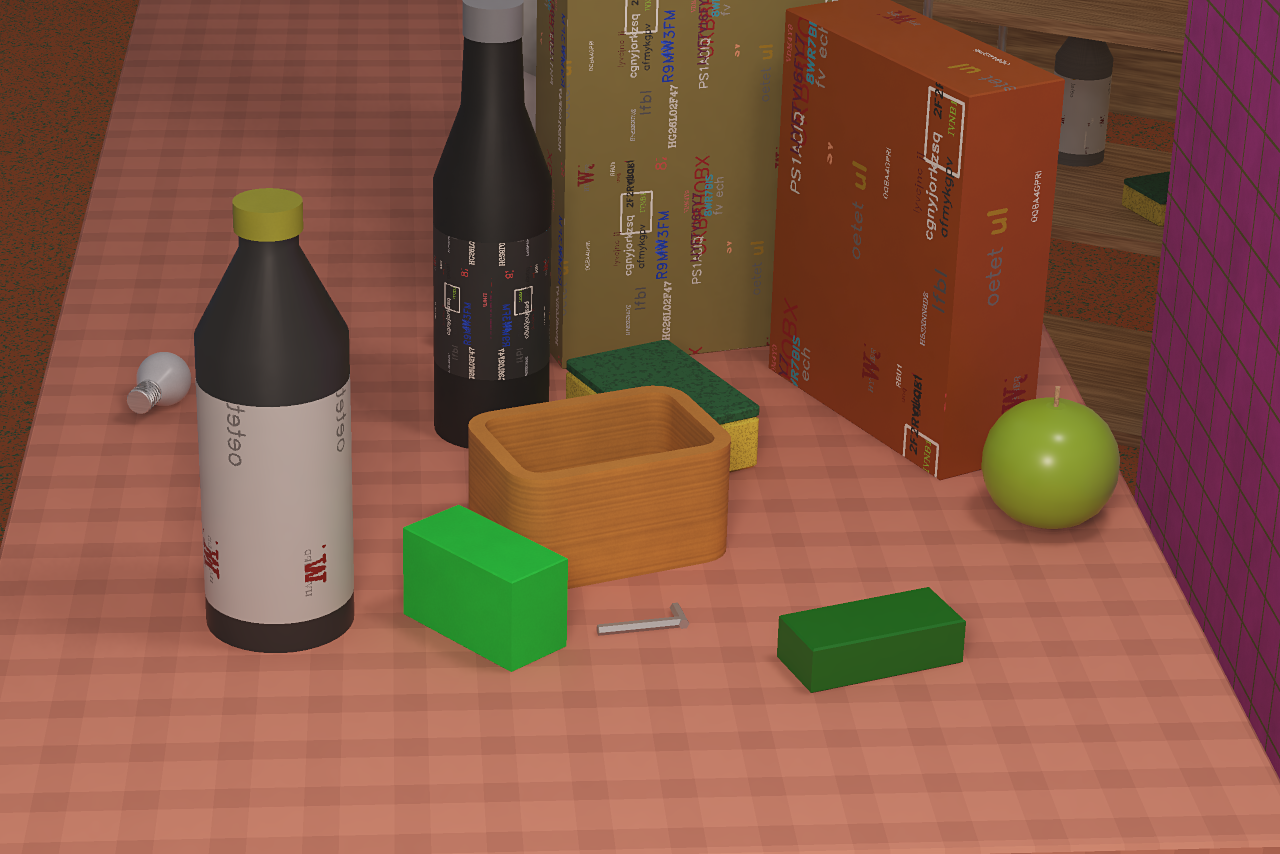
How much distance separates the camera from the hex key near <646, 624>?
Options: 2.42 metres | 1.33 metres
1.33 metres
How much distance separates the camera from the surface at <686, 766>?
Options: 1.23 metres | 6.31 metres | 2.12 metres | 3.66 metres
1.23 metres
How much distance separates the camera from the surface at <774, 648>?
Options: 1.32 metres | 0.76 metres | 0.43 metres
1.32 metres
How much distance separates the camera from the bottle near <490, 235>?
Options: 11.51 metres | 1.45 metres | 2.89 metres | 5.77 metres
1.45 metres
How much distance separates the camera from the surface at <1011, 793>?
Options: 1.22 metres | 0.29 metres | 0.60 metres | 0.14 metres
1.22 metres
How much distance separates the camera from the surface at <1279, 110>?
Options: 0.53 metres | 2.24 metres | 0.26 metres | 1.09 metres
2.24 metres
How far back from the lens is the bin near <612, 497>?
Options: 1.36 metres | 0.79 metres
1.36 metres
